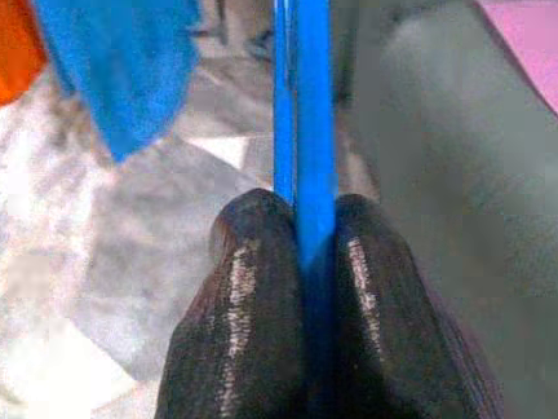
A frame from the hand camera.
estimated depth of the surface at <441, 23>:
66.2 cm
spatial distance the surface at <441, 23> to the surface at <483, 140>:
17.5 cm
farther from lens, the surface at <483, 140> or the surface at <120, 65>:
the surface at <120, 65>
